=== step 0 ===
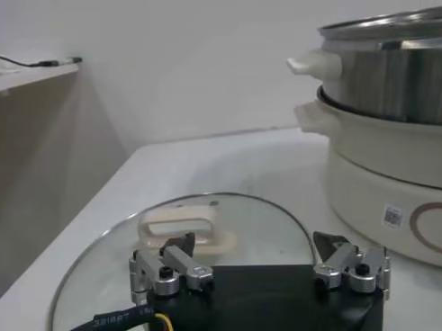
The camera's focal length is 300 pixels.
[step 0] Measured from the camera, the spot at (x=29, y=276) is 14.6 inches away.
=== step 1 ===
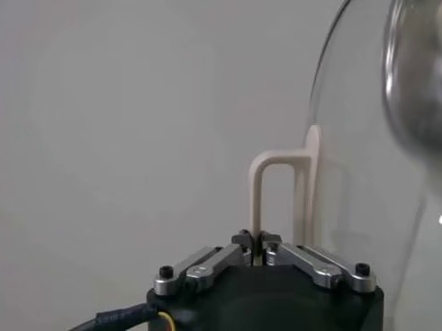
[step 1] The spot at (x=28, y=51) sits 23.8 inches from the camera.
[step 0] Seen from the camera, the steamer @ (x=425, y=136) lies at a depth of 8.8 inches.
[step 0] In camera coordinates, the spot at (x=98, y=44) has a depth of 25.9 inches.
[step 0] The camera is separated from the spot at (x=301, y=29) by 23.8 inches.
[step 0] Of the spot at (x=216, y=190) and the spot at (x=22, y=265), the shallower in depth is the spot at (x=216, y=190).
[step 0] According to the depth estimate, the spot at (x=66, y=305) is 12.3 inches from the camera.
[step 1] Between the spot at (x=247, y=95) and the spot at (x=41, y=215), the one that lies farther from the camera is the spot at (x=41, y=215).
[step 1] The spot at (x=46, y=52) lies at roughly 23.6 inches from the camera.
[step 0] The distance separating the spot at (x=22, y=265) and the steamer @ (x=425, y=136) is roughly 44.9 inches.
